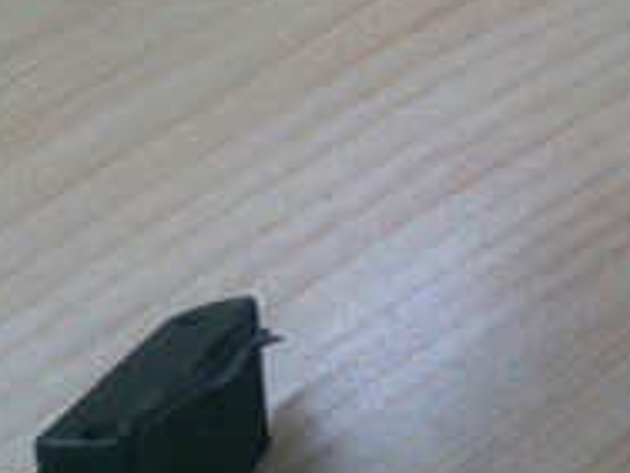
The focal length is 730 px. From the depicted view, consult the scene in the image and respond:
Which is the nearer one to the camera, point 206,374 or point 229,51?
point 206,374

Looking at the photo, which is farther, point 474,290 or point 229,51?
point 229,51

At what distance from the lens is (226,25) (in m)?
0.157

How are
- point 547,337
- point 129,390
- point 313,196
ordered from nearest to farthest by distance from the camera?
point 129,390
point 547,337
point 313,196

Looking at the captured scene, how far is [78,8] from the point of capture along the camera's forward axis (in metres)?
0.166

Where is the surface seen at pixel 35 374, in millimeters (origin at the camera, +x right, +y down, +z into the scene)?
(-42, 21, 119)

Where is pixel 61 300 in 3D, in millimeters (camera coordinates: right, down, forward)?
(-40, 11, 125)

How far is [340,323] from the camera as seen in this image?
0.375ft

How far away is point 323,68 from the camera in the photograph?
14.6cm

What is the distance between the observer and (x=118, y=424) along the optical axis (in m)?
0.065

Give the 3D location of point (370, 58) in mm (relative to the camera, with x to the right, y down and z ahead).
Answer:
(11, -34, 146)

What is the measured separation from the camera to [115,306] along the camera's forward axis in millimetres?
123

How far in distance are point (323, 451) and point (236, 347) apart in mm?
28

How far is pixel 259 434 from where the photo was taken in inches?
3.59

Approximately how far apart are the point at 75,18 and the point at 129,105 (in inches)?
1.14

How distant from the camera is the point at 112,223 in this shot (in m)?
0.133

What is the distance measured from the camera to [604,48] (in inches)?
5.45

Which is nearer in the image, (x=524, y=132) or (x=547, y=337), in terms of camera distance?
(x=547, y=337)

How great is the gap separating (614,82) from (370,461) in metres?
0.085

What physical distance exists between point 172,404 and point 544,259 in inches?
2.69

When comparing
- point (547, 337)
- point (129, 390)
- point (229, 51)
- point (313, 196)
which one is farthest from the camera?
point (229, 51)
